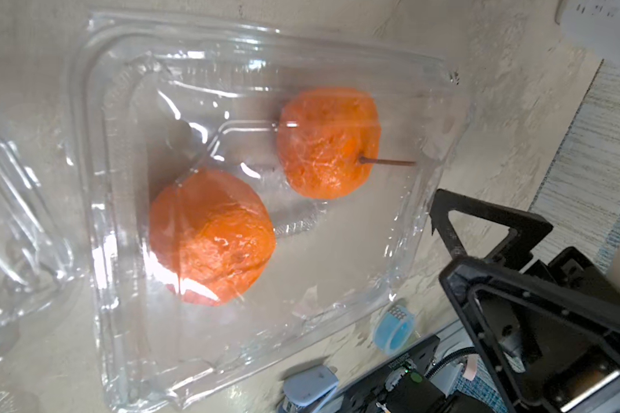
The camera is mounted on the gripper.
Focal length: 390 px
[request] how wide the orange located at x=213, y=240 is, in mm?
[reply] 49
